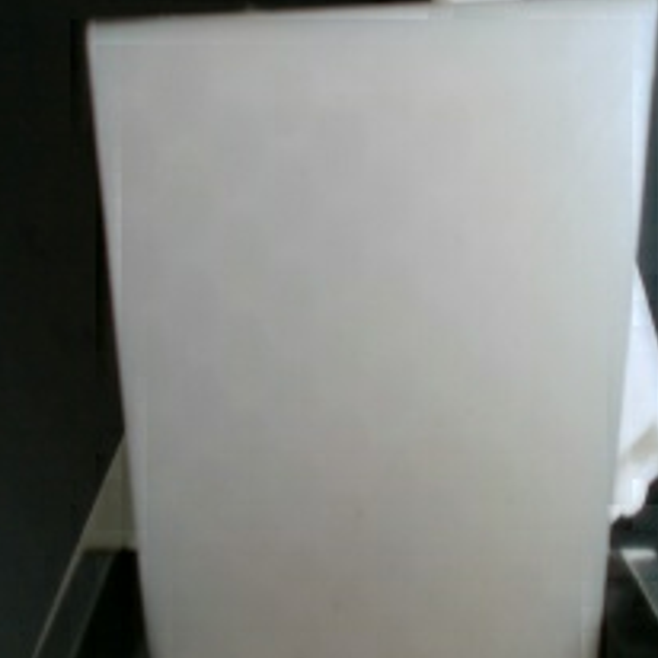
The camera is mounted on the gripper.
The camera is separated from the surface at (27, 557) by 9.8 inches.
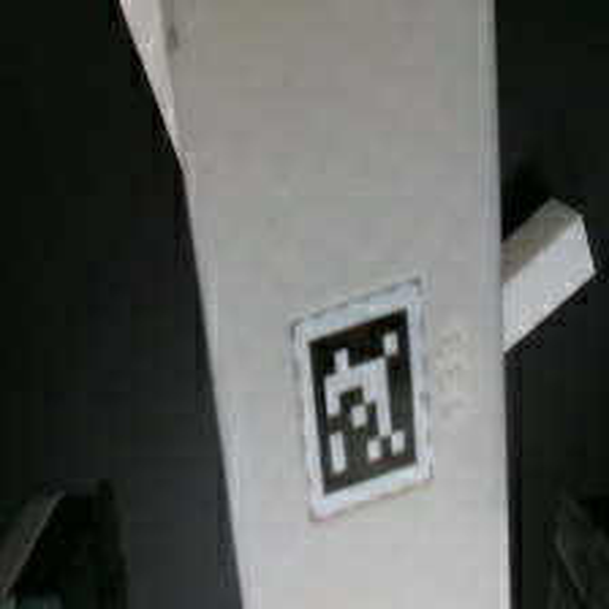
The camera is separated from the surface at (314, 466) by 3.5 inches.
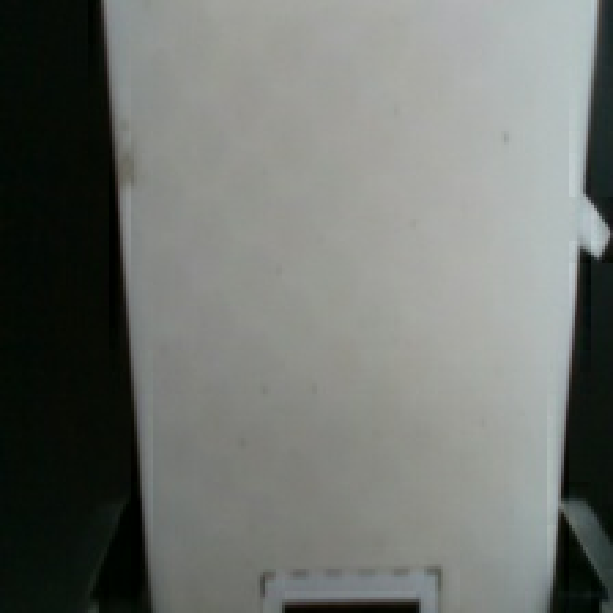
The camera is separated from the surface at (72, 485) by 9.3 inches.
